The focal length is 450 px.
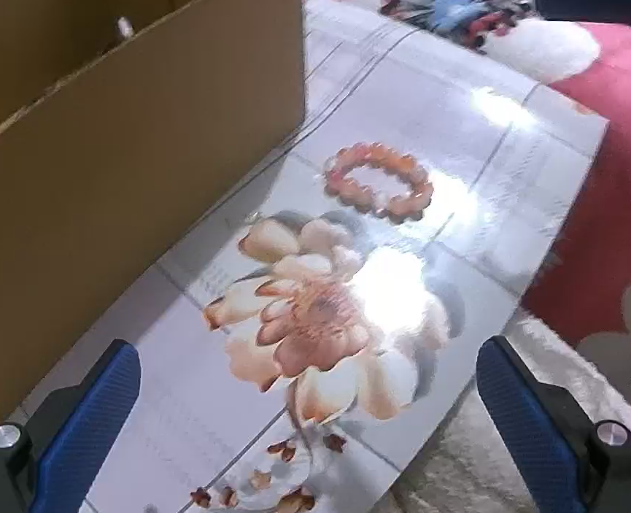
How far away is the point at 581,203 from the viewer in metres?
0.285

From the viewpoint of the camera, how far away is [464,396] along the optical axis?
177 mm

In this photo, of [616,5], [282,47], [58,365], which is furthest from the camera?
[282,47]

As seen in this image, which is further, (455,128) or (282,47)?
(455,128)

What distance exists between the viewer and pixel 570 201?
0.714 ft

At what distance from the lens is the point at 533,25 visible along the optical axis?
0.939ft

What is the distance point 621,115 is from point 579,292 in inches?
6.07

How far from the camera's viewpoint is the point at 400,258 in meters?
0.214

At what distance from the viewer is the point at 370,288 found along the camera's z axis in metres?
0.205

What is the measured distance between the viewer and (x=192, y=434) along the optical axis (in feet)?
0.553

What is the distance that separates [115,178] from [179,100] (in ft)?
0.131

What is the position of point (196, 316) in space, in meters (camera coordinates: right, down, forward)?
(-0.054, 0.028, 0.198)

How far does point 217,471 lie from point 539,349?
16.3 cm

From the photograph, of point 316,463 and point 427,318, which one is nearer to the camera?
point 316,463

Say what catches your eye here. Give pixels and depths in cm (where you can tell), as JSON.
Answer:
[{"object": "cardboard box", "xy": [74, 198], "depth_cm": 14.2}, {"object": "glossy floral tabletop", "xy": [519, 125], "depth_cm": 24.0}, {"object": "pink bead bracelet", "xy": [378, 183]}]

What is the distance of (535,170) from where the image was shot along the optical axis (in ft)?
0.749

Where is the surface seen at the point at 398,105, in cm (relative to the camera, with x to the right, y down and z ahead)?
(5.2, -9.3, 26.3)

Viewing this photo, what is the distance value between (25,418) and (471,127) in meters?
0.283
